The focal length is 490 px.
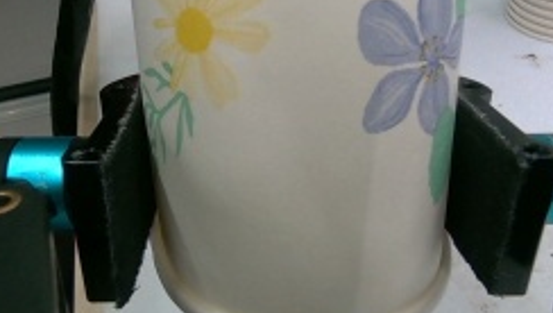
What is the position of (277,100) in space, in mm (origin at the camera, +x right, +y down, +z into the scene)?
(0, -8, 73)

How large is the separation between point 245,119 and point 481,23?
300 millimetres

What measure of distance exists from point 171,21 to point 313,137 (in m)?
0.028

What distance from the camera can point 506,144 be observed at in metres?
0.079

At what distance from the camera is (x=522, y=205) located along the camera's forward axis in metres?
0.077

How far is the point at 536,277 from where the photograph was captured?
0.649ft

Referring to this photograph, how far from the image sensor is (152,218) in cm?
9.8

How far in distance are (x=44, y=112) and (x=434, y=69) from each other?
158.2cm

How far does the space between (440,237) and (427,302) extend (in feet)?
0.040

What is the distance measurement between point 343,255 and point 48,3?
2232 mm

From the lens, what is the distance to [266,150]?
2.98 inches

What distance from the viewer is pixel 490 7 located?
341 millimetres

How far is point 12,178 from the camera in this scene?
3.01 inches

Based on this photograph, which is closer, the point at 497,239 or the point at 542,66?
the point at 497,239

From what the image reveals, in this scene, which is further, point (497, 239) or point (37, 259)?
point (497, 239)

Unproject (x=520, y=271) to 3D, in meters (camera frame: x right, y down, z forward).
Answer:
(0.040, 0.019, 0.084)

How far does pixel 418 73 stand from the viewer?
0.076 meters

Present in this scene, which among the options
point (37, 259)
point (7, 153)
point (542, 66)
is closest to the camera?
point (37, 259)

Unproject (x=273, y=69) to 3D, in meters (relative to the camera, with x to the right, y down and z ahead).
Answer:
(-0.001, -0.013, 0.072)

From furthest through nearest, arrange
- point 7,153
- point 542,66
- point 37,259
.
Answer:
point 542,66
point 7,153
point 37,259

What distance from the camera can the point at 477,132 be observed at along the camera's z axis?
0.088m

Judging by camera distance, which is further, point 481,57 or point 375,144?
point 481,57

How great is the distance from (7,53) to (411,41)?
6.434 ft
